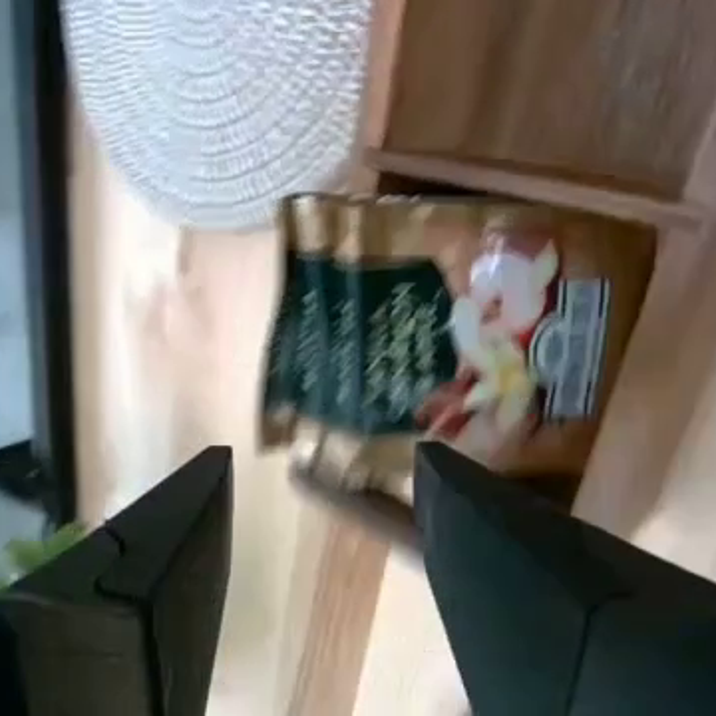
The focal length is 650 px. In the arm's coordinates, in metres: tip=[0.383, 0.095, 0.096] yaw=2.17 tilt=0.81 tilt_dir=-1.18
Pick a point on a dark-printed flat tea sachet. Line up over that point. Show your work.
Dark-printed flat tea sachet: at (436, 349)
Where the gripper would land: (490, 410)
Offset right in the image ≈ -0.010 m
Offset up in the image ≈ 0.014 m
Image right, in the arm's axes = (cos(yaw), sin(yaw)) = (cos(2.17), sin(2.17)) = (-0.564, 0.826)
Image up, in the arm's axes = (-sin(yaw), cos(yaw)) = (-0.826, -0.564)
Move = offset right · image right + offset up · image up = -0.010 · (-0.564, 0.826) + 0.014 · (-0.826, -0.564) = (-0.006, -0.016) m
Goal = tip + move = (0.383, 0.095) + (-0.006, -0.016) = (0.377, 0.079) m
Distance to move = √((-0.006)² + (-0.016)²) = 0.017 m
Lined up before the move (within 0.02 m)? 0.017 < 0.02, so yes
